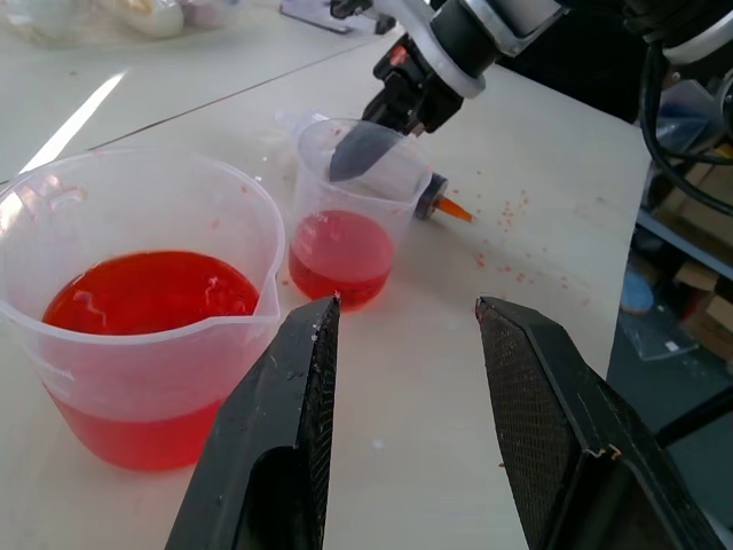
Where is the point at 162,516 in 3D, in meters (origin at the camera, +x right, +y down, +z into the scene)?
(-0.080, 0.097, 0.180)

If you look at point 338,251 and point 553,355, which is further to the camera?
point 338,251

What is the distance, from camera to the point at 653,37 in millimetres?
235

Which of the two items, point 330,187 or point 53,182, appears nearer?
point 53,182

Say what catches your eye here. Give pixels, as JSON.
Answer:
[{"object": "beaker", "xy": [125, 332]}]

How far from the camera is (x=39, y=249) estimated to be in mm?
167

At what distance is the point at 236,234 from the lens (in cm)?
19.9

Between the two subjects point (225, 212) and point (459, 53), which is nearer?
point (225, 212)

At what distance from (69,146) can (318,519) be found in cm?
35.2

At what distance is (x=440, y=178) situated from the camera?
33.9 centimetres

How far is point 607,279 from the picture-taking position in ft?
1.191

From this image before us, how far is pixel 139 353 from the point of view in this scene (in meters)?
0.132

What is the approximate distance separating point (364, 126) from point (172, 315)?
0.147m

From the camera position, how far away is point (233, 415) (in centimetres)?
6.4

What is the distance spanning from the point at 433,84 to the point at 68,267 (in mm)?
219

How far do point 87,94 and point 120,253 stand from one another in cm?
25.0

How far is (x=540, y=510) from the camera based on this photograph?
0.069 metres

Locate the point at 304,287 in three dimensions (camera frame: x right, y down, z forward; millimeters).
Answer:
(-35, 7, 276)
